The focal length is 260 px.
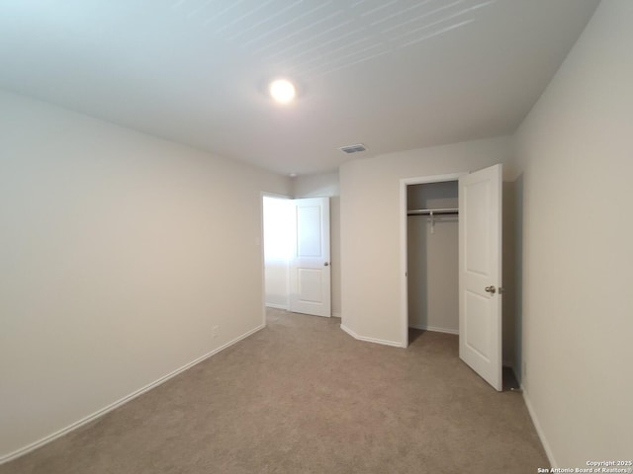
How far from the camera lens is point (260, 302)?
3961 mm

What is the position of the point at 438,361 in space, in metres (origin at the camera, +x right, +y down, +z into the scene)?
(1.36, 1.39, 2.87)

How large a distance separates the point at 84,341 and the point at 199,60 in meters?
2.25

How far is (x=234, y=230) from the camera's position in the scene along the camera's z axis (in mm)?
3506

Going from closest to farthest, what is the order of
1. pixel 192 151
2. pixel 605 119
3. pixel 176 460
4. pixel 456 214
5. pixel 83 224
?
pixel 605 119
pixel 176 460
pixel 83 224
pixel 192 151
pixel 456 214

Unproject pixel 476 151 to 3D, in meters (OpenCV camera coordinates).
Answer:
(1.77, -0.95, 2.86)

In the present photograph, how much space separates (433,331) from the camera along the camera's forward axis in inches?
147

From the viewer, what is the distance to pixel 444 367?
2744 millimetres

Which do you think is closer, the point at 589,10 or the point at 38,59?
the point at 589,10

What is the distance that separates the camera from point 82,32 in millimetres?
1229

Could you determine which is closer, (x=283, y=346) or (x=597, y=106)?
(x=597, y=106)

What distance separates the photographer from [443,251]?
362cm

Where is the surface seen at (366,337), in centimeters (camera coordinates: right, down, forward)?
(67, 135, 348)

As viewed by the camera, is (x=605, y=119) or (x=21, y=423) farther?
(x=21, y=423)

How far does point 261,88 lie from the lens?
5.62ft

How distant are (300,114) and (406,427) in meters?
2.56

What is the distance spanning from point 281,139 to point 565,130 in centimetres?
219

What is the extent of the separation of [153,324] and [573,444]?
3176 mm

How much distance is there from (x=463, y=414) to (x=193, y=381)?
2461 millimetres

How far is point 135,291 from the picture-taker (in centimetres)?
238

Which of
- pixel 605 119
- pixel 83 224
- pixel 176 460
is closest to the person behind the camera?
pixel 605 119

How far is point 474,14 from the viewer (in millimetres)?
1149

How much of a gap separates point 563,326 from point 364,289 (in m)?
2.16
